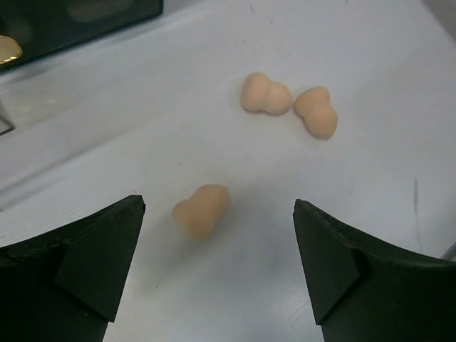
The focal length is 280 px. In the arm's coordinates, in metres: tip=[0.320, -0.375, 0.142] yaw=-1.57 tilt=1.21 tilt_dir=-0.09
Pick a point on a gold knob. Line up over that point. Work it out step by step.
Gold knob: pixel (13, 53)
Spot straight below the gripper: (194, 227)
Offset right in the picture ≈ -0.161 m
Offset up in the picture ≈ 0.138 m
Picture right, in the arm's axes = (cos(yaw), sin(yaw)) = (cos(-1.57), sin(-1.57)) = (0.001, -1.000)
Picture up, in the arm's axes = (-sin(yaw), cos(yaw)) = (1.000, 0.001)
Move = offset right × picture right + offset up × picture up = -0.161 × (0.001, -1.000) + 0.138 × (1.000, 0.001) = (0.138, 0.161) m
Target = tip + move = (0.320, -0.375) + (0.138, 0.161) = (0.458, -0.214) m
Distance to move = √(0.138² + 0.161²) = 0.212 m
Lined up already (within 0.02 m)? 0.212 ≥ 0.02, so no
